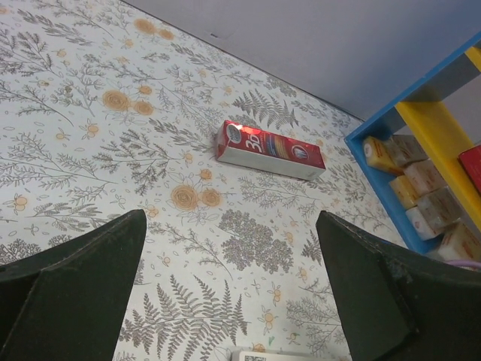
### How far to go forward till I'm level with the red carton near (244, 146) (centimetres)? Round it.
26 centimetres

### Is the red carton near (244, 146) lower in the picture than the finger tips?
no

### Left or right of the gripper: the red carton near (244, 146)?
right

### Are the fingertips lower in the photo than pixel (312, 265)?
no

